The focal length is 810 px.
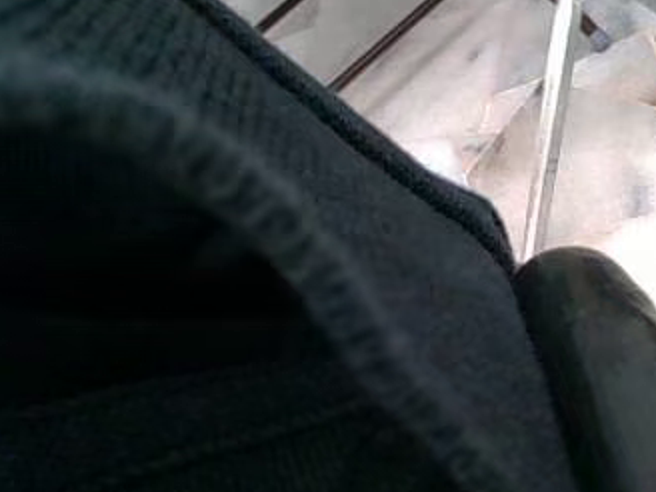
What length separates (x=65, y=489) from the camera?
0.08 metres

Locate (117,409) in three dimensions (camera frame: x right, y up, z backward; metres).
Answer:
(-0.021, -0.017, -0.086)

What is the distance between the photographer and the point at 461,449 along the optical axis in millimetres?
65

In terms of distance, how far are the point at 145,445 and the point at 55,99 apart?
0.04 m

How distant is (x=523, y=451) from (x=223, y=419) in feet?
0.11

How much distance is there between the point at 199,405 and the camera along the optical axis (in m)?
0.09

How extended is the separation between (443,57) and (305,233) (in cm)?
124.4

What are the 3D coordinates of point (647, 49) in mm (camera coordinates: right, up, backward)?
(437, 270, -1081)

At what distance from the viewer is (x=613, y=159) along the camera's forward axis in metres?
0.99

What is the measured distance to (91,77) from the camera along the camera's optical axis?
0.187ft

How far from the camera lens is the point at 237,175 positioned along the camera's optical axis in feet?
0.20

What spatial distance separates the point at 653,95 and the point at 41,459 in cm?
106.4

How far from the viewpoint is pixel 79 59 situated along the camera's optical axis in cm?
8.7

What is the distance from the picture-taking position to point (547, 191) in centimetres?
88.9

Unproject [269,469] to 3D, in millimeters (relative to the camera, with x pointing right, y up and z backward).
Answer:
(-6, -23, -84)

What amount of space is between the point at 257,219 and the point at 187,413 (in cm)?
3.3

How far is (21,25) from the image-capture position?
86 millimetres

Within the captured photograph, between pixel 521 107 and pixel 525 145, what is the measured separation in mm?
72
